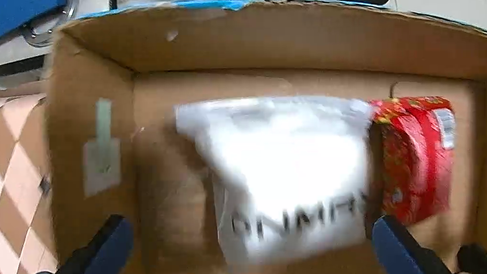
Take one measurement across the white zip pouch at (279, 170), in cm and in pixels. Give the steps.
True span ≈ 9.7 cm
Opposite edges: (272, 96), (288, 261)
Span in the image = sqrt((288 - 272)^2 + (261 - 96)^2) = 166 px
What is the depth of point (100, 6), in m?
0.49
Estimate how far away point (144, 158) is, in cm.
20.4
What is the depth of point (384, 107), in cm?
19.3
